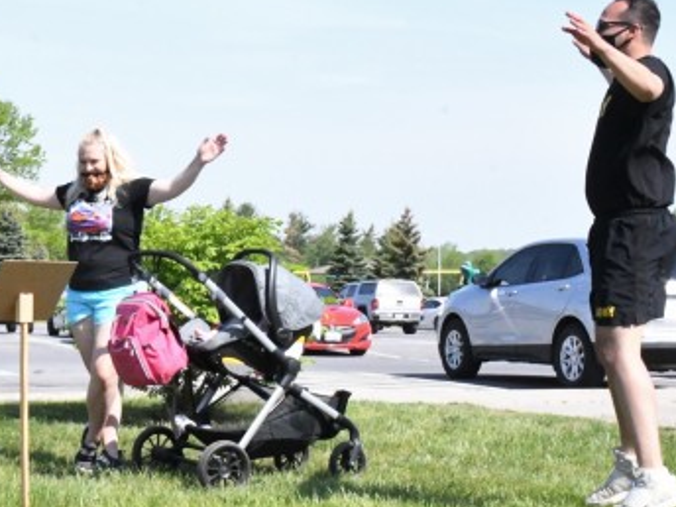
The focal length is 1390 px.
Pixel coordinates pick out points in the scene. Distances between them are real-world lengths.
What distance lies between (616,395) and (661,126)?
1095 millimetres

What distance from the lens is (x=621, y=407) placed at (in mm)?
5682

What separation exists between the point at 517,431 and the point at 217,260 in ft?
7.93

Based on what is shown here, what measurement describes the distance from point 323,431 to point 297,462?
14.9 inches

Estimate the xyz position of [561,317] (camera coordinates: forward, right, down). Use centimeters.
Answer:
(1512, 240, 69)

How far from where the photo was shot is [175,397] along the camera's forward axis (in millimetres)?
8866

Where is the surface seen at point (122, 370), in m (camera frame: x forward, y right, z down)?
(6.60, -1.03, 0.56)

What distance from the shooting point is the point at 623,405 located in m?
5.66

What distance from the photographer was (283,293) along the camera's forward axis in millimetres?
6994

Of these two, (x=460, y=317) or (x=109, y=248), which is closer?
(x=109, y=248)

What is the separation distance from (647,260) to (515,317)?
34.1 feet

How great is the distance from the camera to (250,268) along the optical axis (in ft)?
23.2

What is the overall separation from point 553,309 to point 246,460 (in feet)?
29.5

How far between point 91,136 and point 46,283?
4.53ft

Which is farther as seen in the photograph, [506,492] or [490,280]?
[490,280]

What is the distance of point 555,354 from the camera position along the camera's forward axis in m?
15.3

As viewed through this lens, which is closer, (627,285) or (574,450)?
(627,285)

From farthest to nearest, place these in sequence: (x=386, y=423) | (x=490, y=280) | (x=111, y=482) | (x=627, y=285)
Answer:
(x=490, y=280) → (x=386, y=423) → (x=111, y=482) → (x=627, y=285)

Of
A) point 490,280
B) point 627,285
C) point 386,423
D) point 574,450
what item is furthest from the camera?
point 490,280

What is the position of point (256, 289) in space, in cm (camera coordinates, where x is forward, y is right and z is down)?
(702, -41, 18)

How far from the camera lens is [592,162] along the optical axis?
19.0 ft

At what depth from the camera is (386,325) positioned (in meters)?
43.7

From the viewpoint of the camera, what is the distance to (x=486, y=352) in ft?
54.2
